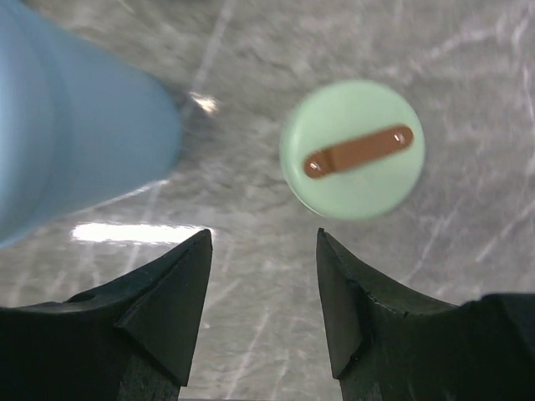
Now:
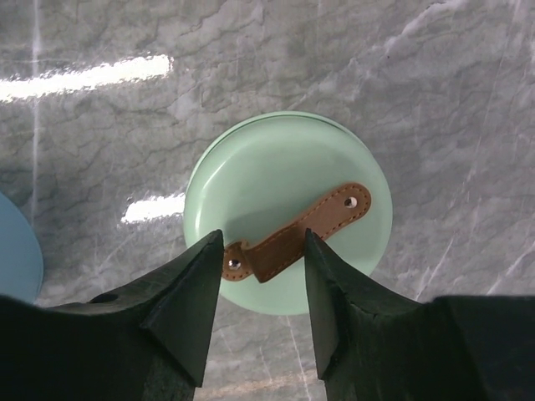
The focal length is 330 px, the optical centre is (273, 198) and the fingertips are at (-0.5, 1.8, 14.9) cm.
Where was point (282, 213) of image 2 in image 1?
[355, 135]
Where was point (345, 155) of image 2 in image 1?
[401, 108]
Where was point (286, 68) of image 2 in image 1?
[368, 55]
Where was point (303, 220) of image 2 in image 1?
[370, 139]
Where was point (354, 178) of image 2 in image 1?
[405, 122]
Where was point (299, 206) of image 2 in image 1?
[367, 132]
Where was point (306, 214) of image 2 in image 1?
[372, 136]
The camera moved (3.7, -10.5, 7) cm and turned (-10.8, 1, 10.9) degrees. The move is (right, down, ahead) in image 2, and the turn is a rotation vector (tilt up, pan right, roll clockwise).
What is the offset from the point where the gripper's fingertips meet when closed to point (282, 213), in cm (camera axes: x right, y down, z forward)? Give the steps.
In image 1: (355, 135)
Lens distortion: small
With the camera's turn undone = (355, 135) rotated by (10.8, -1, -10.9) degrees = (333, 53)
Disparity in y = 53 - 213 = -160 px
Pixels from centre = 53 - 198 = -145 px
Depth = (focal length · move down - pixels from centre · move ahead) / disparity = (330 · (-10.5) - (-145) · 7) / (-160) = (-3465 - (-1015)) / (-160) = -2450 / (-160) = 15.3 cm
Right of the camera = (x - centre x) · depth / focal length = (282 - 273) · 15.3 / 330 = 0.4 cm
Down from the camera = (y - centre y) · depth / focal length = (213 - 198) · 15.3 / 330 = 0.7 cm
From the fingertips = (right, down, depth) - fingertips = (0.4, 0.7, 15.3) - (-0.5, 1.8, 14.9) = (0.9, -1.1, 0.4) cm
Between the fingers? maybe
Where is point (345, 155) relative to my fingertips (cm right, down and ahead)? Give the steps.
In image 1: (401, 108)
Lens distortion: small
With the camera's turn undone = (401, 108) rotated by (10.8, -1, -10.9) degrees = (378, 13)
Disparity in y = 13 - 155 = -142 px
Pixels from centre = 13 - 198 = -185 px
Depth = (focal length · move down - pixels from centre · move ahead) / disparity = (330 · (-10.5) - (-185) · 7) / (-142) = (-3465 - (-1295)) / (-142) = -2170 / (-142) = 15.3 cm
Right of the camera = (x - centre x) · depth / focal length = (345 - 273) · 15.3 / 330 = 3.3 cm
Down from the camera = (y - centre y) · depth / focal length = (155 - 198) · 15.3 / 330 = -2.0 cm
From the fingertips = (right, down, depth) - fingertips = (3.3, -2.0, 15.3) - (-0.5, 1.8, 14.9) = (3.8, -3.8, 0.4) cm
Between the fingers? no
